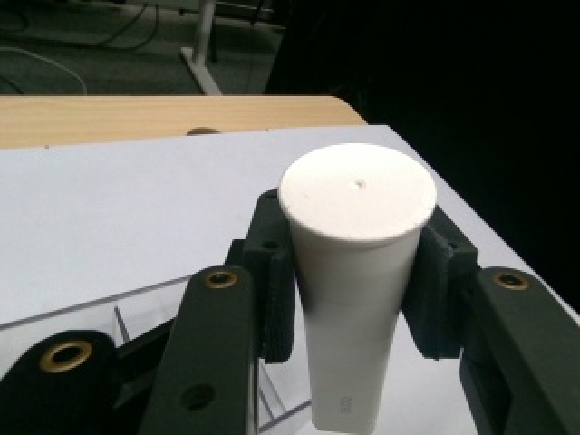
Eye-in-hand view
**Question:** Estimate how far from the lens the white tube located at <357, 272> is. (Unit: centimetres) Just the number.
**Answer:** 8.3

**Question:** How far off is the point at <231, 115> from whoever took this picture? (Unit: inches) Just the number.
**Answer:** 18.4

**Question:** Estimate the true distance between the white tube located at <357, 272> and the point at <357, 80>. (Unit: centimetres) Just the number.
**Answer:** 114.5

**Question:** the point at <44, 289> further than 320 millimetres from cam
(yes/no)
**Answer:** no

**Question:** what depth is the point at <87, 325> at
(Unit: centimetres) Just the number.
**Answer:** 23.6

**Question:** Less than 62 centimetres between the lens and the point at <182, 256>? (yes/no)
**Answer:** yes

